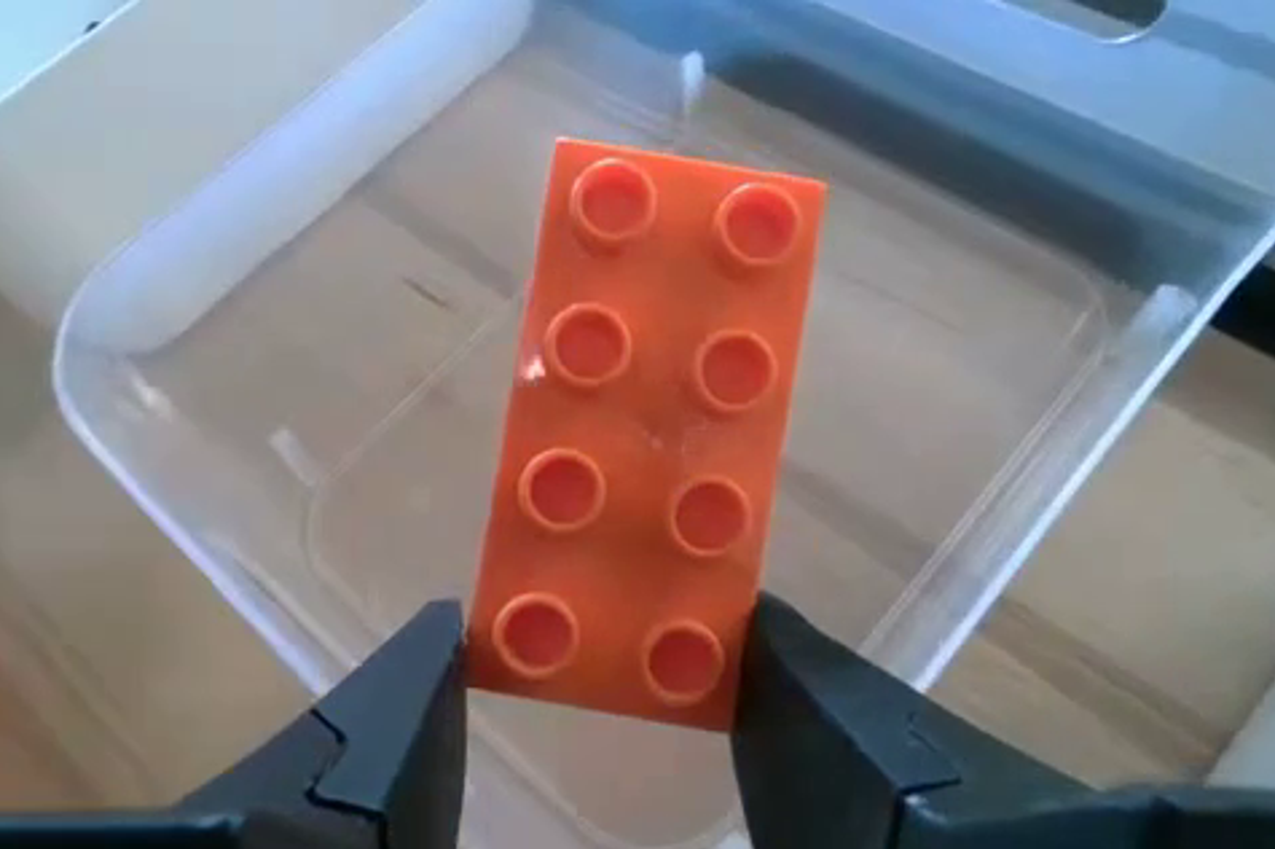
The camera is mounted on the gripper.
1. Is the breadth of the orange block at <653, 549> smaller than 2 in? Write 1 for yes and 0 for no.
1
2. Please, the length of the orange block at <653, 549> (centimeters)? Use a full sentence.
The maximum extent of the orange block at <653, 549> is roughly 6.3 cm.
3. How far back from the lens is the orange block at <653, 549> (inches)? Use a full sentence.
In this image, the depth of the orange block at <653, 549> is roughly 3.9 in.
